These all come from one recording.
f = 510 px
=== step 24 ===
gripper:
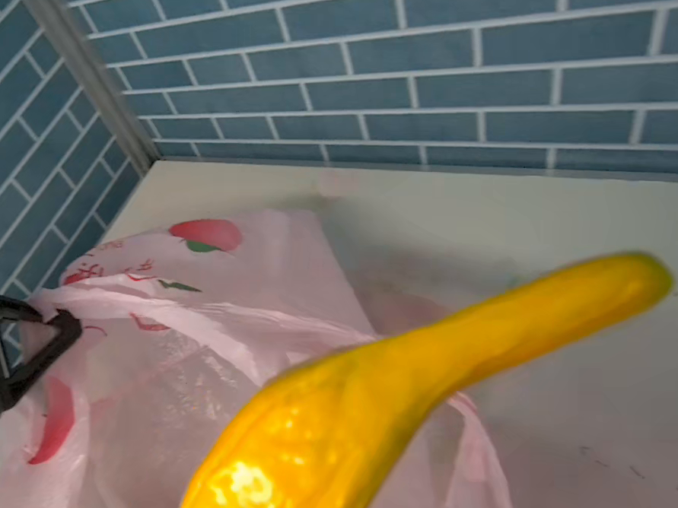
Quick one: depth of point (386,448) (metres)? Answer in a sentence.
I'd say 0.081 m.
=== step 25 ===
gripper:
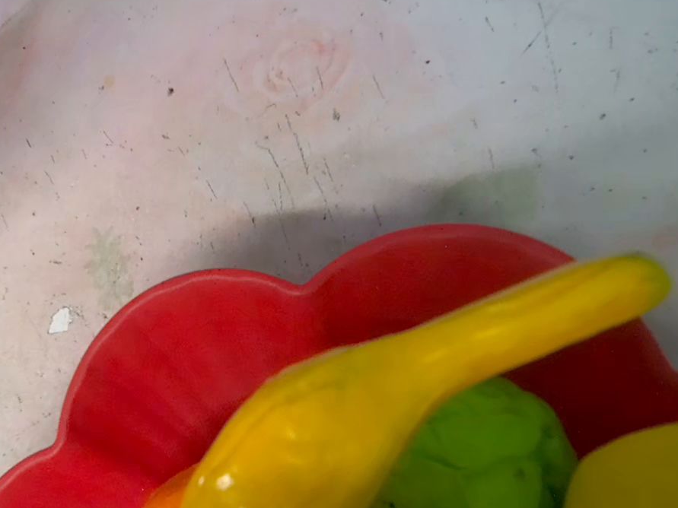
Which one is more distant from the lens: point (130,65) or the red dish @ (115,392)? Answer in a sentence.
My answer is point (130,65).
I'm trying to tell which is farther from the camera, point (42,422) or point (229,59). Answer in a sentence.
That's point (229,59).
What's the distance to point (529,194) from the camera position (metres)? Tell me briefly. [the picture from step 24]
Somewhere near 0.556 m.
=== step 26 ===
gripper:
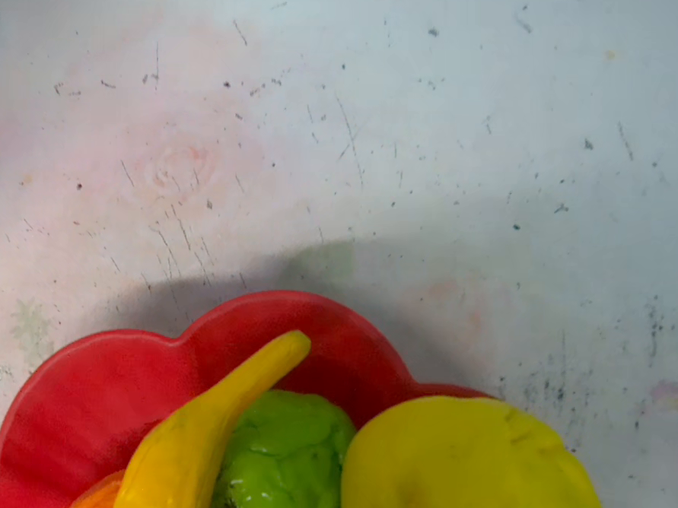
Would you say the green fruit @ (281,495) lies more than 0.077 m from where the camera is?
yes
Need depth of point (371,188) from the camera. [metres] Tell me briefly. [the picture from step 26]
Roughly 0.267 m from the viewpoint.
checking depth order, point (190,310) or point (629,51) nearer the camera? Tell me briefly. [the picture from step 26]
Point (190,310).
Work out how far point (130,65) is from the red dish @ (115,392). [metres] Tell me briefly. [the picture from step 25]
About 0.153 m apart.
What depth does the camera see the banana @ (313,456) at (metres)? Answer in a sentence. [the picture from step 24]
The banana @ (313,456) sits about 0.077 m away.
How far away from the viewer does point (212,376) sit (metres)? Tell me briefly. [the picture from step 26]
0.199 m.
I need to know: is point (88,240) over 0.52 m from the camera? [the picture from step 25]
no
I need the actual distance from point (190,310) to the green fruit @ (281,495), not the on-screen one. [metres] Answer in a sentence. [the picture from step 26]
My estimate is 0.116 m.
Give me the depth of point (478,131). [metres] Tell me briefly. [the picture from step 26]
Looks like 0.279 m.
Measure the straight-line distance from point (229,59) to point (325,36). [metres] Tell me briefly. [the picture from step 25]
Straight line: 0.041 m.
